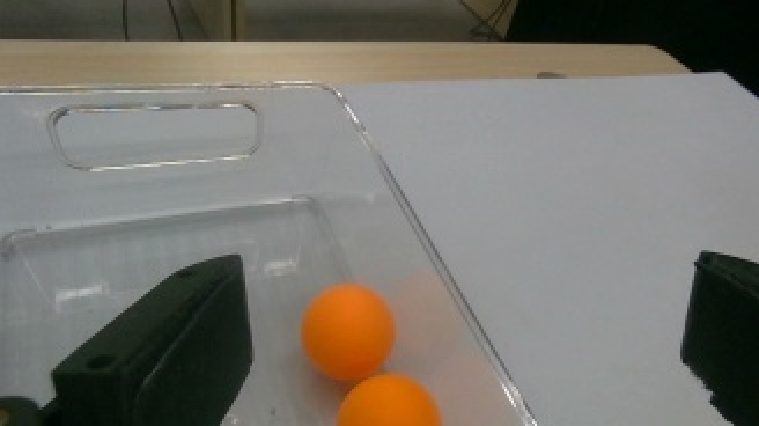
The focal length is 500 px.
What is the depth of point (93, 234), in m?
0.24
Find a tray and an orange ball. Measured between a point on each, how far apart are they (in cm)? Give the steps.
Tray: pixel (98, 186), depth: about 24.0 cm
Orange ball: pixel (345, 325), depth: about 20.0 cm
Offset in the image plane: about 13.9 cm
Depth offset = 24.0 - 20.0 = 4.0 cm
Straight-line distance = sqrt(offset in the image plane^2 + depth offset^2) = sqrt(13.9^2 + 4.0^2) = 14.5 cm
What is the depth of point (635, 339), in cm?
28.9
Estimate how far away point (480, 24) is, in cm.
166.0
